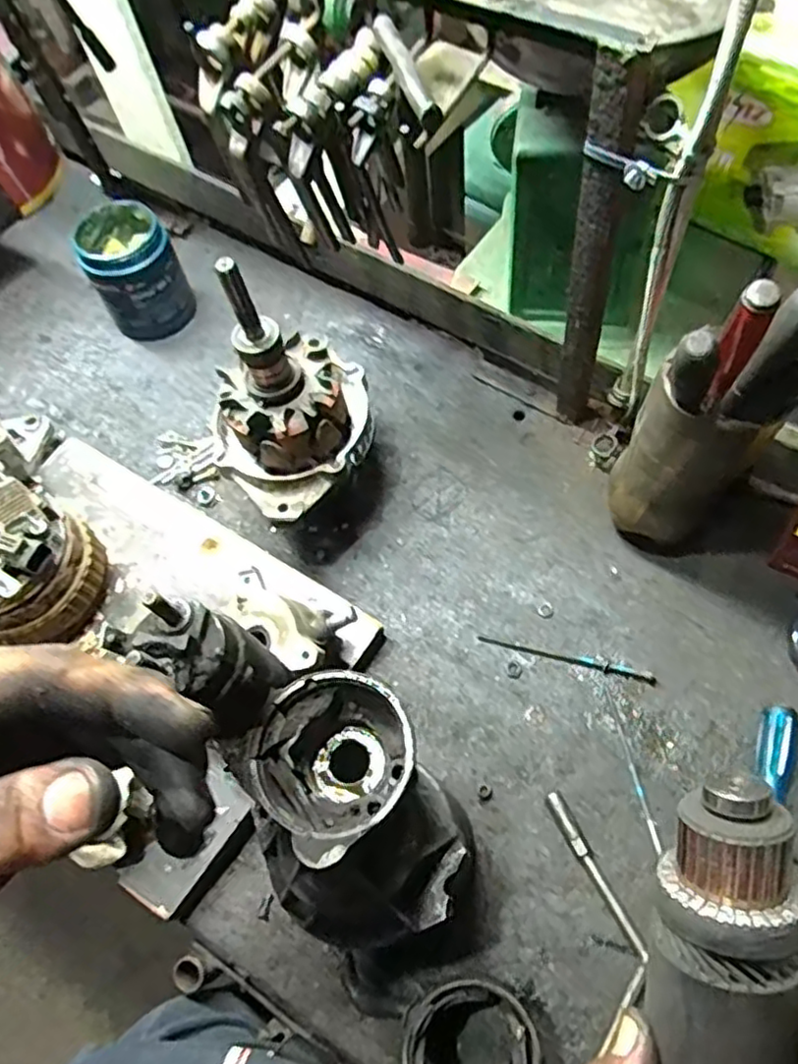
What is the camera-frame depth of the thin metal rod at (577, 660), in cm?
56.2
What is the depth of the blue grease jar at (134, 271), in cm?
71.7
